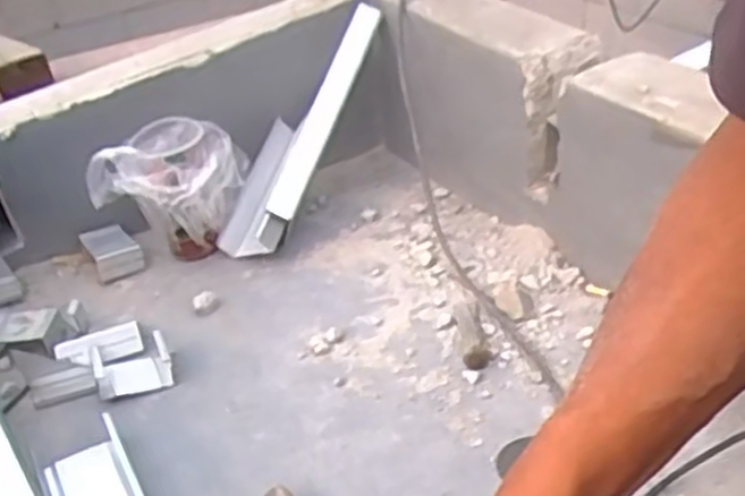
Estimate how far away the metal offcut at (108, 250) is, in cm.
103.7
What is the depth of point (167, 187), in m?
0.955
